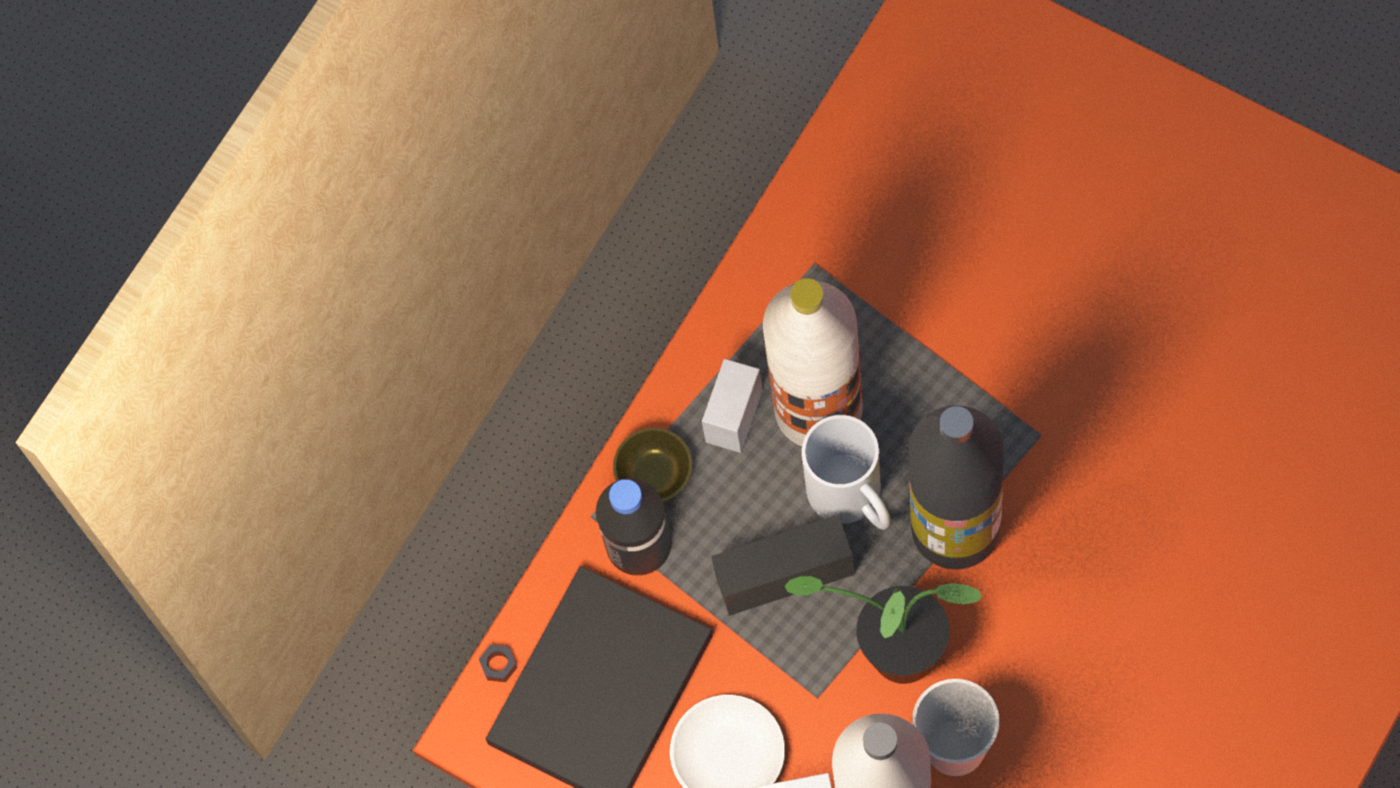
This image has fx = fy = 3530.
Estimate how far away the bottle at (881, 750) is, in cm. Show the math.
Actual size ~ 8.4 cm
Endpoints: (834, 750), (928, 750)
Apparent size = 928 - 834 = 94 px
Distance = focal length * actual size / apparent size = 3530 * 8.4 / 94 = 315.4 cm
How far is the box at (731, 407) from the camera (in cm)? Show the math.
Actual size ~ 8.5 cm
Endpoints: (718, 445), (746, 365)
Apparent size = sqrt((746 - 718)**2 + (445 - 365)**2) = 85 px
Distance = focal length * actual size / apparent size = 3530 * 8.5 / 85 = 353.0 cm
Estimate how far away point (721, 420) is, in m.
3.458
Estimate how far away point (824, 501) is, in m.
3.430
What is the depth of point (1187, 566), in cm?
344.6
